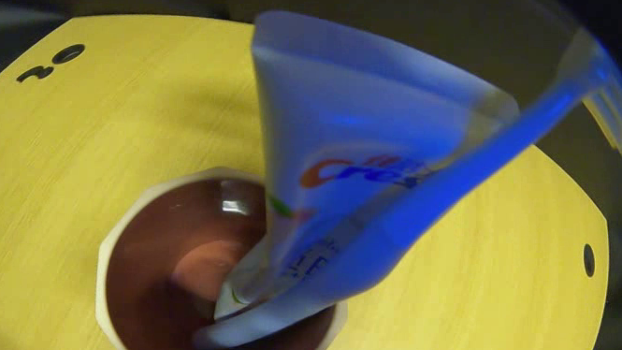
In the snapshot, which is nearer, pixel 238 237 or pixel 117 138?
pixel 238 237

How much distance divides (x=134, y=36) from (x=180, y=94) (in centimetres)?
17.6

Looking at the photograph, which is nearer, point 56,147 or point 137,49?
point 56,147

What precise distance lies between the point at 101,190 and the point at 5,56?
1.734 feet

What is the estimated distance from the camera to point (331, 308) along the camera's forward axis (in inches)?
3.36

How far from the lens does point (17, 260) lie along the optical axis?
0.160m

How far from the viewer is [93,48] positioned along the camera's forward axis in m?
0.318

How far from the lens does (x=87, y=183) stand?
214 millimetres

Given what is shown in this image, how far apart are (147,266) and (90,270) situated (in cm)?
14.6

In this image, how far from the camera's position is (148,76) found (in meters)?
0.294

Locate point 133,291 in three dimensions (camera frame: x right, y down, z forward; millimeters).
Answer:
(-58, 44, 81)

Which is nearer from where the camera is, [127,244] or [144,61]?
[127,244]

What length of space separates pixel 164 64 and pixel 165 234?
0.298 meters

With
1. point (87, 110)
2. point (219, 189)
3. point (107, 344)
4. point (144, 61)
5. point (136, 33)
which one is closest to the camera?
point (219, 189)

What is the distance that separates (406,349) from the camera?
0.200 m

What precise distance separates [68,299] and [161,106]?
22.6 centimetres

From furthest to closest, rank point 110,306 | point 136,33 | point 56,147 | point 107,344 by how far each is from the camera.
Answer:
1. point 136,33
2. point 56,147
3. point 107,344
4. point 110,306

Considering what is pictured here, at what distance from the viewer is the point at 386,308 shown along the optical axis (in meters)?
0.215

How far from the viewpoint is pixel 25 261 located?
16.2 cm

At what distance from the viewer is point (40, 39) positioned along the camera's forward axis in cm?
34.4

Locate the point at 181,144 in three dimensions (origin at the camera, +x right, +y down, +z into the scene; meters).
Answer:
(-0.112, -0.034, 0.252)

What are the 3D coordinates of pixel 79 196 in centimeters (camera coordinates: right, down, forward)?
(-19.8, 1.3, 20.6)

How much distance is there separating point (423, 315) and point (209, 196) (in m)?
0.215
